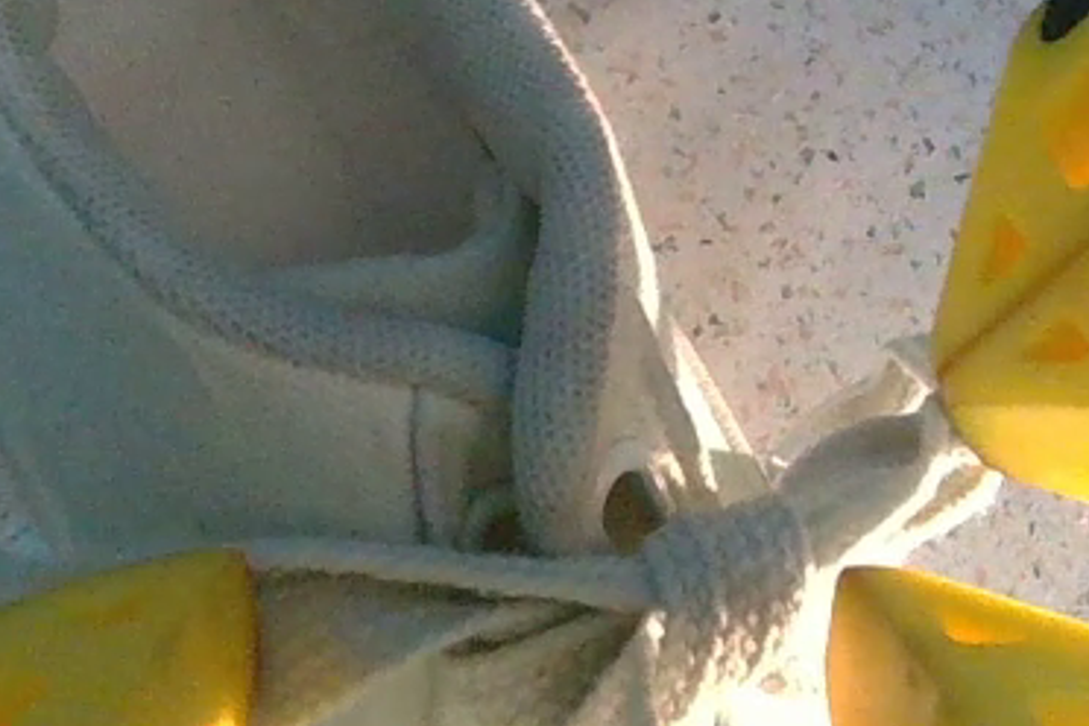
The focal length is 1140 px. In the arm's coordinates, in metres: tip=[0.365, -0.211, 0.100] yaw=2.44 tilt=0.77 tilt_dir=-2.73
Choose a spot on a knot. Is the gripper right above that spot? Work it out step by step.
Knot: at (718, 545)
Going straight down, the gripper lands at: (524, 618)
Error right in the picture ~ 0.016 m
Error up in the picture ~ 0.006 m
Picture right, in the arm's axes = (cos(yaw), sin(yaw)) = (cos(2.44), sin(2.44)) = (-0.764, 0.645)
Picture up, in the arm's axes = (-sin(yaw), cos(yaw)) = (-0.645, -0.764)
Move = error right * picture right + error up * picture up = 0.016 * (-0.764, 0.645) + 0.006 * (-0.645, -0.764) = (-0.016, 0.006) m
New position = tip + move = (0.365, -0.211) + (-0.016, 0.006) = (0.349, -0.205) m
Distance to move = sqrt((-0.016)**2 + 0.006**2) = 0.017 m
Lined up (within 0.02 m)? 0.017 < 0.02, so yes
